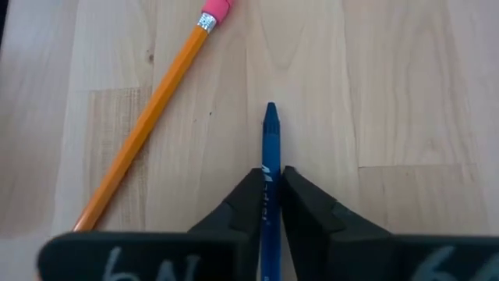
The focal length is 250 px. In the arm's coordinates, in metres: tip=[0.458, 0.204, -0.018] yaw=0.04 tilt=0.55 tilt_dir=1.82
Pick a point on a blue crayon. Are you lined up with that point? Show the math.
Blue crayon: pixel (271, 144)
Going straight down, the gripper lands at: (274, 182)
Offset right in the image ≈ 0.000 m
Offset up in the image ≈ 0.014 m
Image right, in the arm's axes = (cos(yaw), sin(yaw)) = (cos(0.04), sin(0.04)) = (0.999, 0.040)
Image up, in the arm's axes = (-sin(yaw), cos(yaw)) = (-0.040, 0.999)
Move = offset right * image right + offset up * image up = 0.000 * (0.999, 0.040) + 0.014 * (-0.040, 0.999) = (-0.001, 0.014) m
New position = tip + move = (0.458, 0.204) + (-0.001, 0.014) = (0.457, 0.218) m
Distance to move = sqrt((-0.001)^2 + 0.014^2) = 0.014 m
Lined up (within 0.02 m)? 0.014 < 0.02, so yes
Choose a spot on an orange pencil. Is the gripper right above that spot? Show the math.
Orange pencil: pixel (148, 124)
Going straight down, the gripper lands at: (274, 182)
Offset right in the image ≈ -0.050 m
Offset up in the image ≈ 0.023 m
Image right, in the arm's axes = (cos(yaw), sin(yaw)) = (cos(0.04), sin(0.04)) = (0.999, 0.040)
Image up, in the arm's axes = (-sin(yaw), cos(yaw)) = (-0.040, 0.999)
Move = offset right * image right + offset up * image up = -0.050 * (0.999, 0.040) + 0.023 * (-0.040, 0.999) = (-0.051, 0.021) m
New position = tip + move = (0.458, 0.204) + (-0.051, 0.021) = (0.407, 0.225) m
Distance to move = sqrt((-0.051)^2 + 0.021^2) = 0.055 m
Lined up (within 0.02 m)? 0.055 >= 0.02, so no
